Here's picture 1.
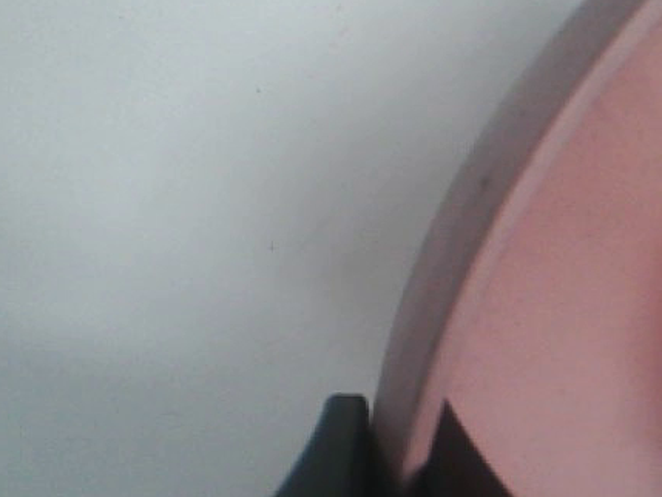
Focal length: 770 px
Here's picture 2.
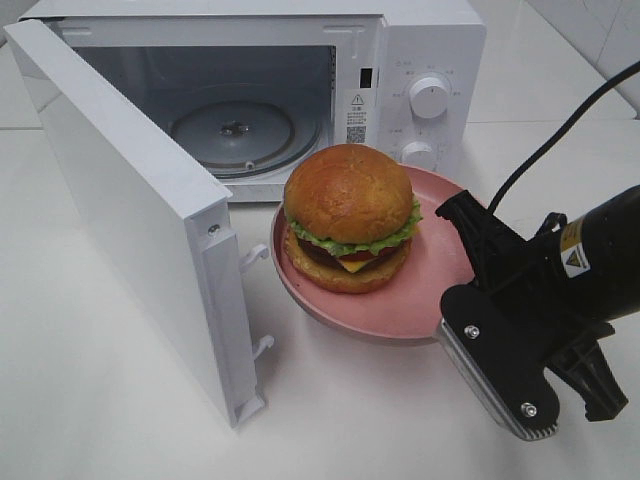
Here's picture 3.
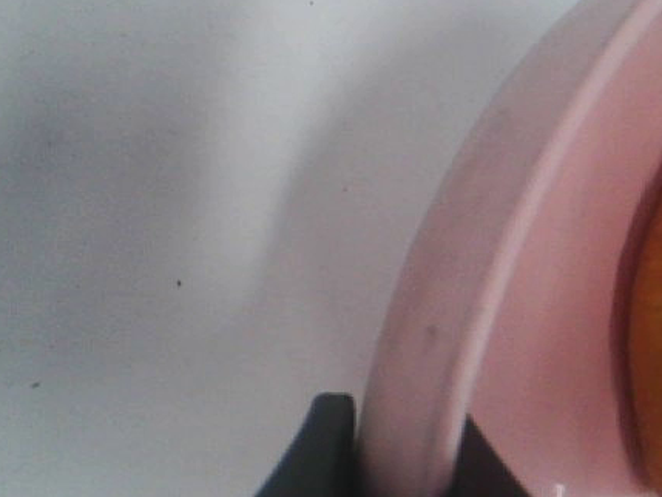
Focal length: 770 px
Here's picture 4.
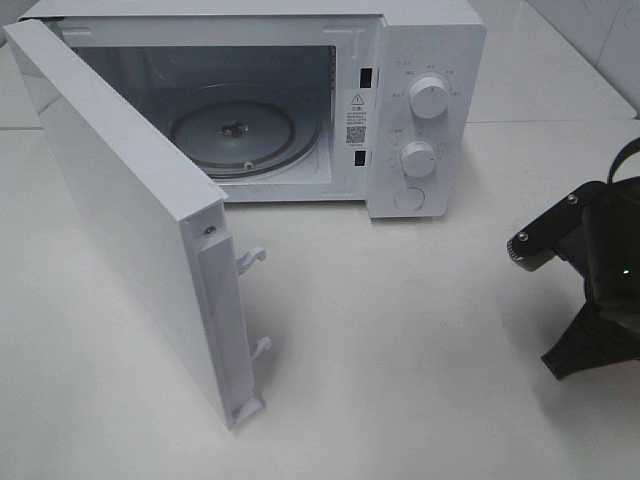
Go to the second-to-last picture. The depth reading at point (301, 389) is 17.6 centimeters.
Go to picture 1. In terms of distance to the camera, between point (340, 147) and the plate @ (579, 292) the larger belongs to point (340, 147).
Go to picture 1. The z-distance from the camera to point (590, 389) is 12.8 centimeters.
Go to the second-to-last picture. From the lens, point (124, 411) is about 15.3 centimeters away.
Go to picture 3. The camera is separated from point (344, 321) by 18.1 centimeters.
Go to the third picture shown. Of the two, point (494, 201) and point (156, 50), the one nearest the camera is point (494, 201).
